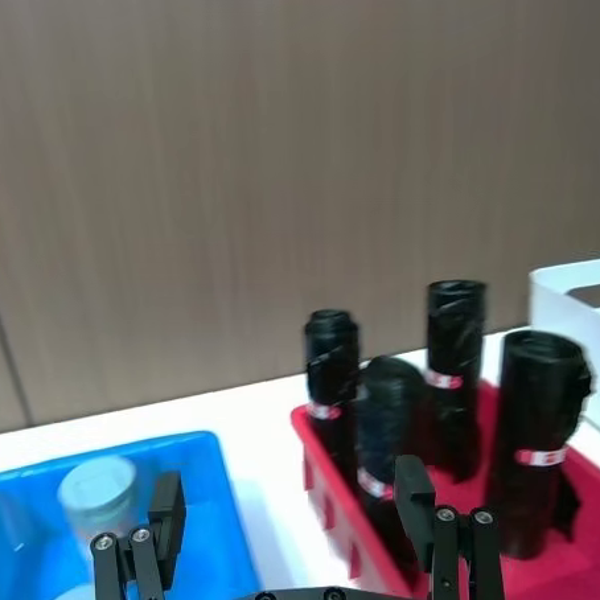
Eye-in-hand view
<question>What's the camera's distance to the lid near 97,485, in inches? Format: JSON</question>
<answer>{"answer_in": 13.5}</answer>
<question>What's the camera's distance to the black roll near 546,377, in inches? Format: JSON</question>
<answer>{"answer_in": 12.0}</answer>
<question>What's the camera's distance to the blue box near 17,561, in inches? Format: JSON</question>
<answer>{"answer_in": 15.1}</answer>
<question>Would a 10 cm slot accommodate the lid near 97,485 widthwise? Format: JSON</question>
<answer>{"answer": true}</answer>
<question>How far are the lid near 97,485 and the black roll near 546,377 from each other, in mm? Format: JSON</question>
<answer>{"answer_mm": 290}</answer>
